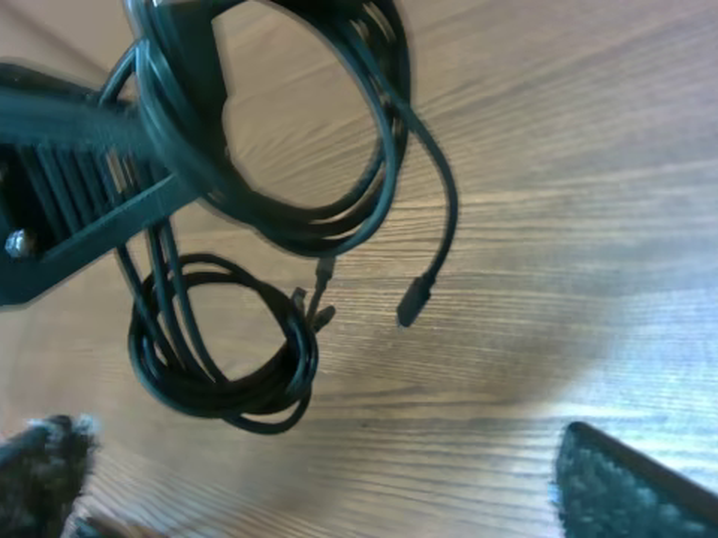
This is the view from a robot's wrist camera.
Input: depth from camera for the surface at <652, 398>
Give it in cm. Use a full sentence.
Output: The z-distance from the camera to the surface at <652, 398> is 29.5cm.
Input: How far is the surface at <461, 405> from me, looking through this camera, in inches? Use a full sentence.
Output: In this image, the depth of the surface at <461, 405> is roughly 14.1in.
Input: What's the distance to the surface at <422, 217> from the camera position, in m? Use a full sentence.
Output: The camera sees the surface at <422, 217> at a depth of 0.436m.
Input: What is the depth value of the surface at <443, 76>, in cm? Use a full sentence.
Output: The camera is separated from the surface at <443, 76> by 48.2cm.
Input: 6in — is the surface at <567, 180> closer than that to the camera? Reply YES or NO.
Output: NO
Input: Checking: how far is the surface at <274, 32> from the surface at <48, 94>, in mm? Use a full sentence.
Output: The surface at <48, 94> lies at a distance from the surface at <274, 32> of about 658mm.
